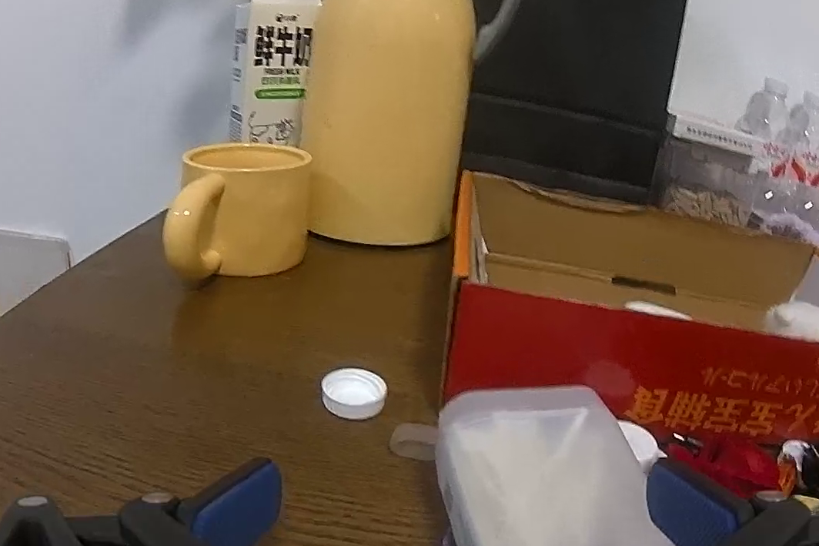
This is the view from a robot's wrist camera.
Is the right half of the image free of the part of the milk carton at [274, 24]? yes
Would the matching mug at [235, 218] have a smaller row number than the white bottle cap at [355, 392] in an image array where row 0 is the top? yes
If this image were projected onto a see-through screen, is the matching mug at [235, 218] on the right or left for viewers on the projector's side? left
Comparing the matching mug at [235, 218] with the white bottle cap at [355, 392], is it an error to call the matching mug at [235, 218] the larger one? no
